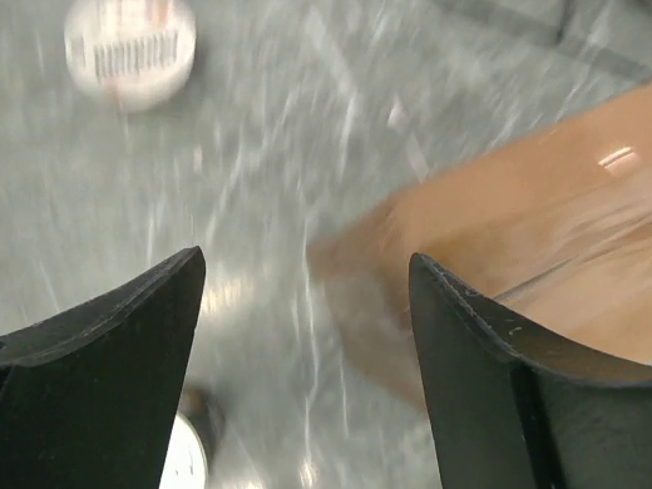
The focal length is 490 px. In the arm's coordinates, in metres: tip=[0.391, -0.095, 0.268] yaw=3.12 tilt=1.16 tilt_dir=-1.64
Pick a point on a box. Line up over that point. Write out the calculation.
Box: pixel (589, 223)
Going straight down, the gripper lands at: (281, 311)
Gap right in the image ≈ 0.115 m
Gap up in the image ≈ 0.022 m
Image right, in the arm's axes = (cos(yaw), sin(yaw)) = (cos(3.12), sin(3.12)) = (-1.000, 0.022)
Image up, in the arm's axes = (-sin(yaw), cos(yaw)) = (-0.022, -1.000)
Move = gap right × image right + gap up × image up = 0.115 × (-1.000, 0.022) + 0.022 × (-0.022, -1.000) = (-0.115, -0.019) m
Target = tip + move = (0.391, -0.095) + (-0.115, -0.019) = (0.276, -0.114) m
Length of the move = √((-0.115)² + (-0.019)²) = 0.117 m
Lined up already (within 0.02 m)? 0.117 ≥ 0.02, so no
